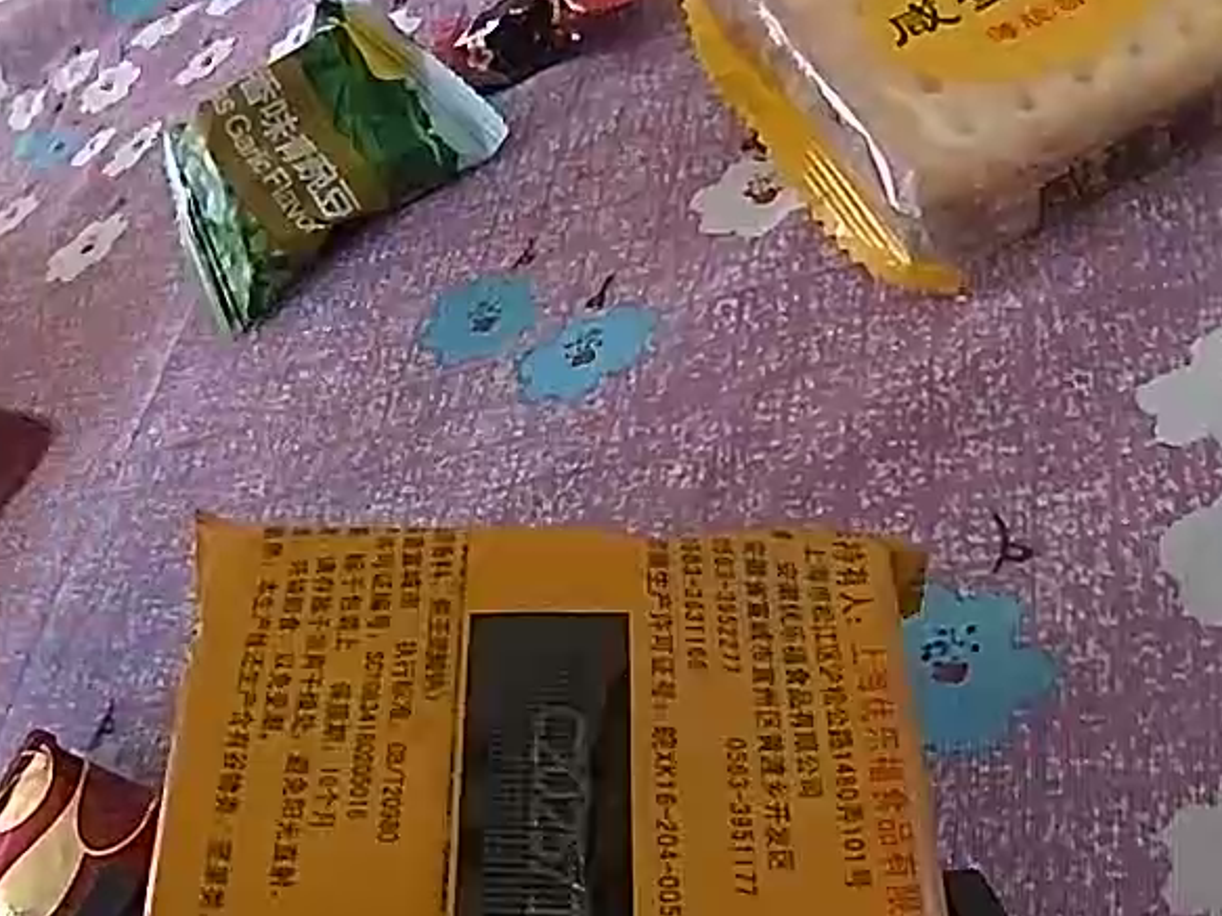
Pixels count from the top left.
Q1. Is it wrong to say that the biscuit packet at (948, 40) sits left of the green pea packet at (344, 126) from the camera's point of view?
A1. yes

Q2. Going sideways from the left border of the picture to the biscuit packet at (948, 40), would the path cross the green pea packet at (344, 126)'s horizontal position?
A2. yes

